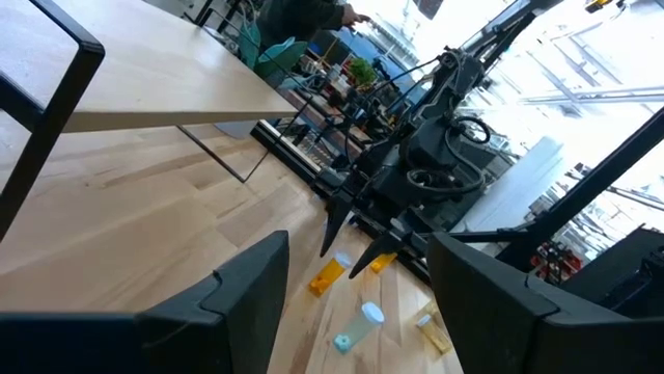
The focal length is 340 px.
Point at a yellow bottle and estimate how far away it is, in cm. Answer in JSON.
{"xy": [339, 263], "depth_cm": 43.4}
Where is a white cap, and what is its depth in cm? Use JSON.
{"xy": [371, 312], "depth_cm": 37.2}
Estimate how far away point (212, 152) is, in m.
0.560
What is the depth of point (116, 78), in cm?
19.2
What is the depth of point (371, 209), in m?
0.458
